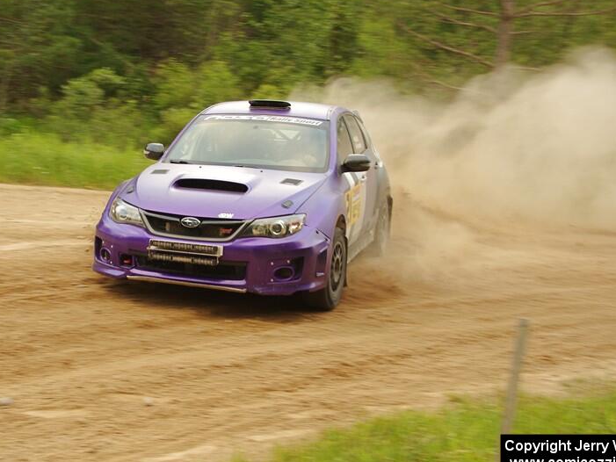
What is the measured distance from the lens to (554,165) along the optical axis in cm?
3626

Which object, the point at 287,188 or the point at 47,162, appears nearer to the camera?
the point at 287,188

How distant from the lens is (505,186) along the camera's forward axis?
115 ft

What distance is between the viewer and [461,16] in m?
39.5

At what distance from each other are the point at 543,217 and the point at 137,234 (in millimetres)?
17446

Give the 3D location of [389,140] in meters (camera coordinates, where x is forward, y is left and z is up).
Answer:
(37.45, -1.56, 1.72)

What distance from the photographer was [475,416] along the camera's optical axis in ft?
36.5

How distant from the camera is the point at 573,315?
700 inches

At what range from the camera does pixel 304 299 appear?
53.9 ft

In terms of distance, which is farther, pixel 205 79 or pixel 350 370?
pixel 205 79

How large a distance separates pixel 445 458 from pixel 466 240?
16.6m

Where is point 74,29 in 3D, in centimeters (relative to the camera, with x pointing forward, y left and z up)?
(5105, 611, 527)

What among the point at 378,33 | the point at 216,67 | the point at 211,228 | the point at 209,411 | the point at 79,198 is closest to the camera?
the point at 209,411

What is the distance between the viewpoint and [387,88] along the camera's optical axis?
130 ft

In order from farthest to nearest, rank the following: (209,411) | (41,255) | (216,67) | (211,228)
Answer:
(216,67), (41,255), (211,228), (209,411)

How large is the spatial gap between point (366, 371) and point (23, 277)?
16.7 feet

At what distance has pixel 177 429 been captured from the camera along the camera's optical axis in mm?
10622

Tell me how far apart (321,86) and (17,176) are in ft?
71.9

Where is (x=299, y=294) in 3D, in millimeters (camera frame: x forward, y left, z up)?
(16580, 75, -540)

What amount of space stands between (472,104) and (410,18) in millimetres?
2142

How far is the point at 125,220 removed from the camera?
1610 cm

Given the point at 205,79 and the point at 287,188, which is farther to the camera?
the point at 205,79

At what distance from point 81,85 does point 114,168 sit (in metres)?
13.9
